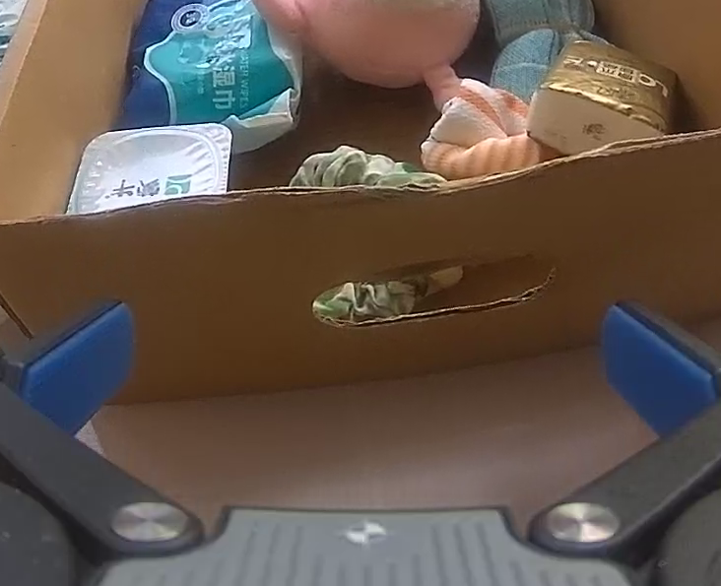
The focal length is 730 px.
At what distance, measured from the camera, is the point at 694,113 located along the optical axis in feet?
0.968

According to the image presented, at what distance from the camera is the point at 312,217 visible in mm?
206

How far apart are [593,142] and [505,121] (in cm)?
4.9

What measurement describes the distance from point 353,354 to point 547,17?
8.14 inches

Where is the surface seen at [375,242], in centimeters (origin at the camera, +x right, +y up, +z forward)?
(0.4, 1.5, 21.8)

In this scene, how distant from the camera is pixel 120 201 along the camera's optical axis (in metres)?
0.273

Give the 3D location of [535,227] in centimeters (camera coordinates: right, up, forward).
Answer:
(5.3, 1.9, 21.9)

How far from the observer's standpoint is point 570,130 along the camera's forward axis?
10.90 inches

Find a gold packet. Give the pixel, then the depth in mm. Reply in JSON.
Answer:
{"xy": [605, 104], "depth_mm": 267}

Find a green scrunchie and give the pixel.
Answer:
[355,168]

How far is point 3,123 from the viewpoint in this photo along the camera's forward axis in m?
0.226

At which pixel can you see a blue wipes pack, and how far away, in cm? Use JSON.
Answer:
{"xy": [216, 65], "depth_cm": 33.2}

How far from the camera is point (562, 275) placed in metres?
0.245

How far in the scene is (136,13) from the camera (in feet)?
1.241

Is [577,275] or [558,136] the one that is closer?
[577,275]

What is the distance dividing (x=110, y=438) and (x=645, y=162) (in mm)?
224

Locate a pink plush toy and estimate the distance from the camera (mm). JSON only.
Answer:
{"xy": [383, 6], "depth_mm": 327}

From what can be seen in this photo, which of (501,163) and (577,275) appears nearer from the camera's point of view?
(577,275)

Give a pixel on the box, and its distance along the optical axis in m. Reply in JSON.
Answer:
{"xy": [552, 321], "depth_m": 0.270}

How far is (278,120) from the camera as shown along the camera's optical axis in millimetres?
326

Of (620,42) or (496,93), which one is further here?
(620,42)

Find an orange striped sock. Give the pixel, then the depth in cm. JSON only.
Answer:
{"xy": [482, 140], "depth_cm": 30.2}

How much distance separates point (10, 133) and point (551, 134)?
20.4 cm
